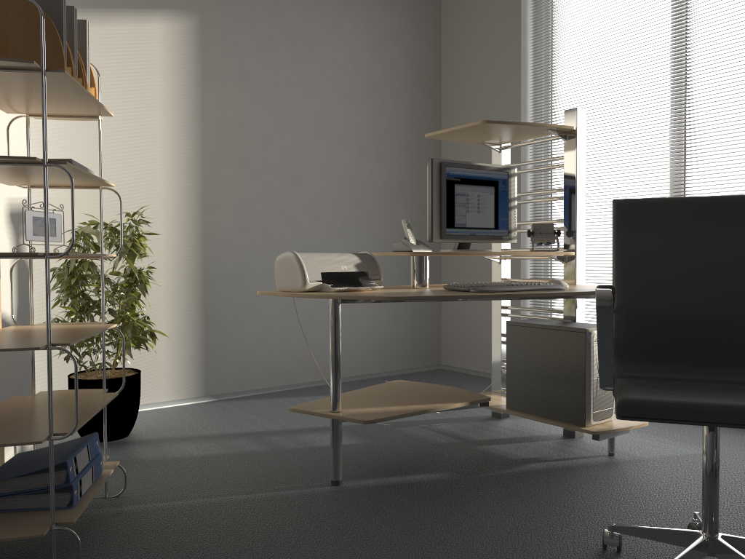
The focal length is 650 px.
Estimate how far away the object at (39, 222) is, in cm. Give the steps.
Endpoints: (23, 199), (70, 249)
Real size: about 21.3 cm
Size in the image = sqrt((70 - 23)^2 + (249 - 199)^2) = 69 px
Depth = focal length * real size / size in the image = 650 * 21.3 / 69 = 200.7 cm
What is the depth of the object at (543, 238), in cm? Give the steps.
Endpoints: (526, 233), (560, 233)
Real size: about 16.3 cm
Size in the image = 560 - 526 = 34 px
Depth = focal length * real size / size in the image = 650 * 16.3 / 34 = 311.6 cm
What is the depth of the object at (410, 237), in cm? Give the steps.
Endpoints: (392, 249), (431, 249)
Real size: about 17.5 cm
Size in the image = 431 - 392 = 39 px
Depth = focal length * real size / size in the image = 650 * 17.5 / 39 = 291.7 cm
